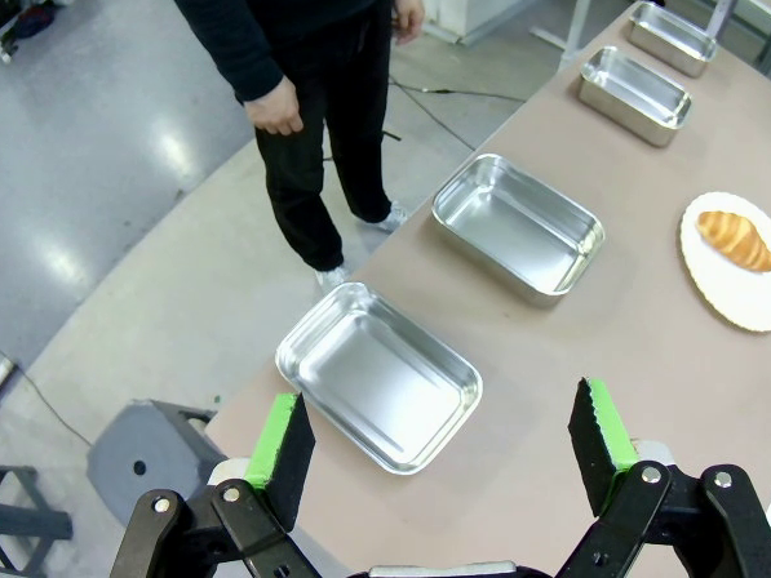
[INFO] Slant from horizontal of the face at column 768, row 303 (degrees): 4
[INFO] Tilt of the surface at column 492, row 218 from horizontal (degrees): 1
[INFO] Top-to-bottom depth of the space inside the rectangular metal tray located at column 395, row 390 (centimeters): 5.5
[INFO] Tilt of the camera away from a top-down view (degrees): 25
